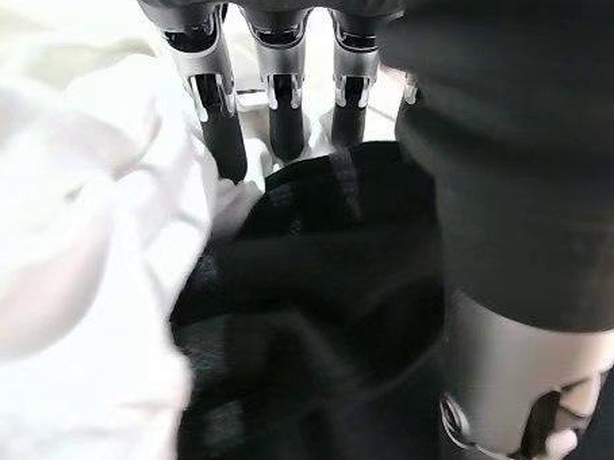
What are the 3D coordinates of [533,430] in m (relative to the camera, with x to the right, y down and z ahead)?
(0.037, 0.033, 0.069)

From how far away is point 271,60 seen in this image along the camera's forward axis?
5.24 inches

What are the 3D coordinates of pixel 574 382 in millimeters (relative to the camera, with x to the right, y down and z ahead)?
(40, 23, 62)

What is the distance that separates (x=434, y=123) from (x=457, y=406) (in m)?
0.050

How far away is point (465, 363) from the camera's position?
0.070 m

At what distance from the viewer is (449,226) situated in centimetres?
6.2

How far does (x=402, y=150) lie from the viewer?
0.133 meters

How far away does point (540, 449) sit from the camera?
70mm

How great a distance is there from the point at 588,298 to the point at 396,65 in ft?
0.137

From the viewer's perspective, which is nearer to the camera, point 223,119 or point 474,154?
point 474,154

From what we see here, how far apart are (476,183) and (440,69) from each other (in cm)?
1.5

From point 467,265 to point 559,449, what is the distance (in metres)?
0.037

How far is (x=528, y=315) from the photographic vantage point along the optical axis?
5.8 centimetres

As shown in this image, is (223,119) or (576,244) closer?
(576,244)

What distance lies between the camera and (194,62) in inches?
4.80

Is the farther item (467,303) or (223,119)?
(223,119)

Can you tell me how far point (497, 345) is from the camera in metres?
0.063

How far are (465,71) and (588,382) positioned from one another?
0.162 ft

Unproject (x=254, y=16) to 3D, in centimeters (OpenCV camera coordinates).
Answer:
(-1.4, -5.7, 11.3)

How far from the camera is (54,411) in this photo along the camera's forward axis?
0.101 m
